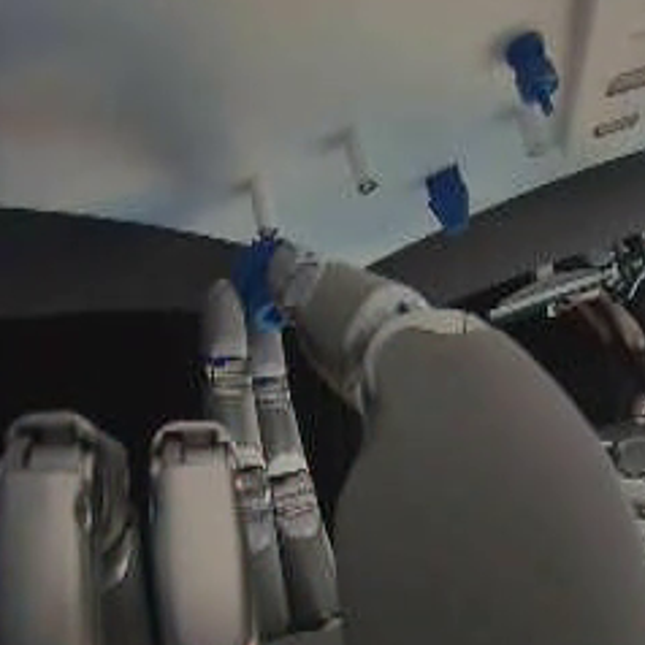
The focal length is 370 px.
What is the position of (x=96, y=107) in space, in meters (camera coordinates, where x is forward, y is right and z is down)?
(0.084, -0.060, -0.048)

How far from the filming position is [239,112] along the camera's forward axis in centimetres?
10.8

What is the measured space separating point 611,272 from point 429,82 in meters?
1.523

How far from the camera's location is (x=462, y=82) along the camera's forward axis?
4.64 inches

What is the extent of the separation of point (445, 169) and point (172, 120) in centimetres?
12.9

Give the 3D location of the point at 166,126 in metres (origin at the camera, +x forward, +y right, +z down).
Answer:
(0.102, -0.047, -0.049)

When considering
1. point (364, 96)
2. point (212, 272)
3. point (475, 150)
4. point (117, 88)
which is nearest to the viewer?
point (117, 88)

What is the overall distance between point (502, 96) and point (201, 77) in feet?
0.359

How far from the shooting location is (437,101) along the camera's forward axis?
12.7 cm

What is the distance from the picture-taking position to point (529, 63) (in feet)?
0.328

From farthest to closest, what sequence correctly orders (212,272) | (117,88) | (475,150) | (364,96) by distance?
1. (212,272)
2. (475,150)
3. (364,96)
4. (117,88)

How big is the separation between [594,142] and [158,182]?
20.5cm

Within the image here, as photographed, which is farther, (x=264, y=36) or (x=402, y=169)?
(x=402, y=169)

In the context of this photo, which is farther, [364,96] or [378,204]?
[378,204]

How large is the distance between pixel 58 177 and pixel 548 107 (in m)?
0.157

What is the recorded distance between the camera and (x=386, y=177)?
0.171 meters

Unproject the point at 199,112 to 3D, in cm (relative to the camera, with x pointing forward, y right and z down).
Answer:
(10.2, -3.7, -5.1)

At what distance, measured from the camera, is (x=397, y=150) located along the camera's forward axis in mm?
153

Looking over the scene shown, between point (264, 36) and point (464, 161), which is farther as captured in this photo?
point (464, 161)

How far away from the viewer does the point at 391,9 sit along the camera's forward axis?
8.6 centimetres

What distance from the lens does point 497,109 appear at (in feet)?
0.444

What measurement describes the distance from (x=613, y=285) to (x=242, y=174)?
157.5 centimetres

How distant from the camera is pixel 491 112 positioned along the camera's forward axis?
0.449ft
